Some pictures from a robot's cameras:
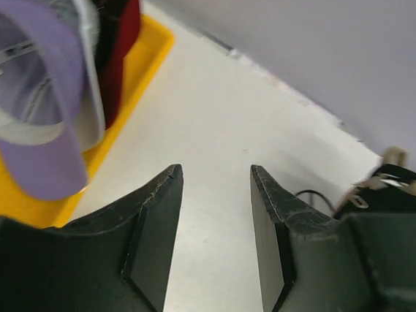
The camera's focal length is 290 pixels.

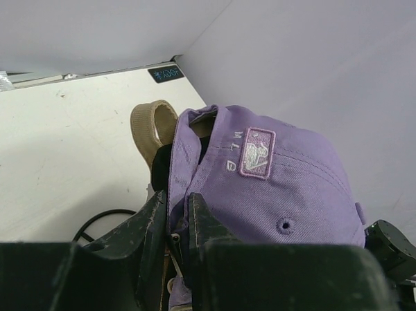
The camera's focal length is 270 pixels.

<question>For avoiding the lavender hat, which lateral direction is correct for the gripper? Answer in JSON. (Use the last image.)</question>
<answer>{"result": "left"}</answer>
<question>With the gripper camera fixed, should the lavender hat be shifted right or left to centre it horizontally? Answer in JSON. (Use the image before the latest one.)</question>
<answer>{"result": "right"}</answer>
